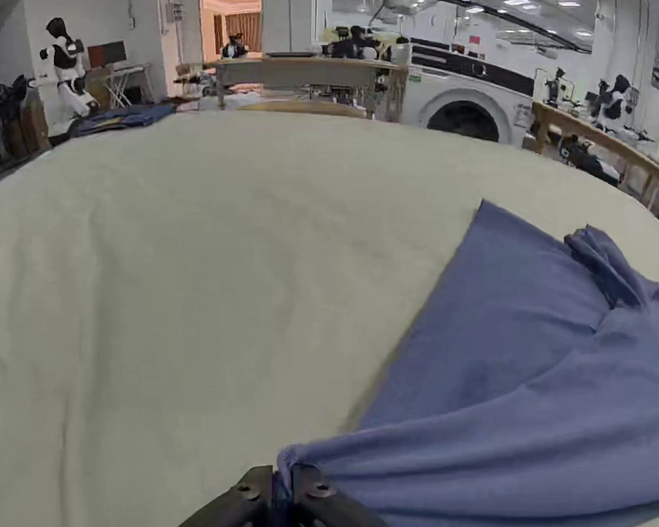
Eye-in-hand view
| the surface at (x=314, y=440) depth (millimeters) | 157 |
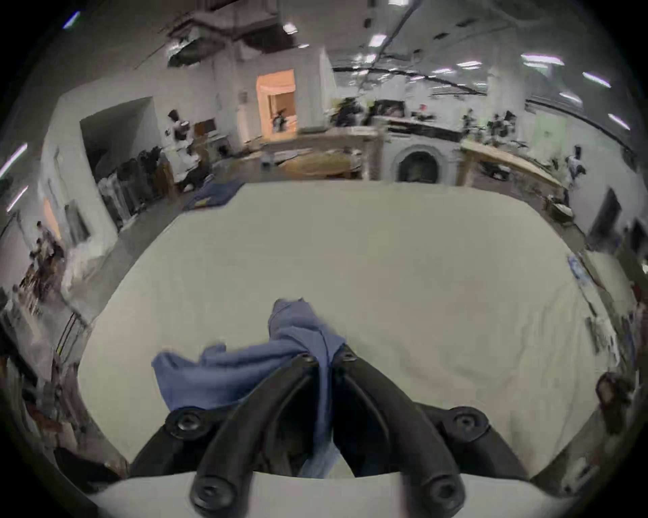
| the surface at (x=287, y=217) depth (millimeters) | 619 |
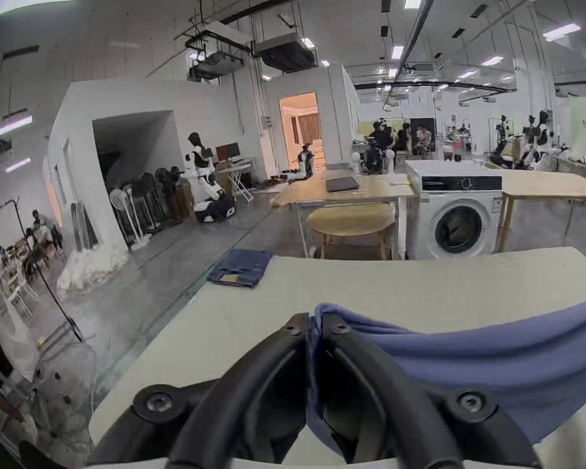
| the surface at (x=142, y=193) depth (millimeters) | 3409 |
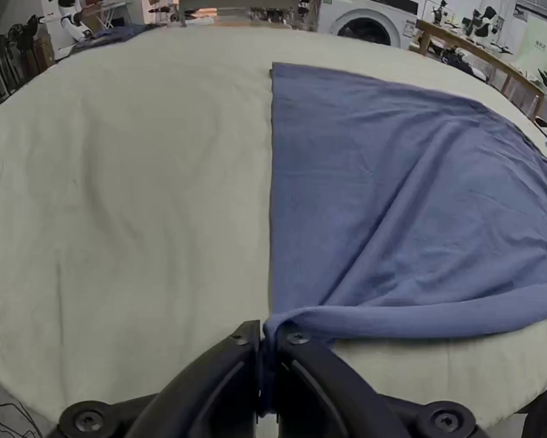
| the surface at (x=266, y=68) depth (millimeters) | 392 |
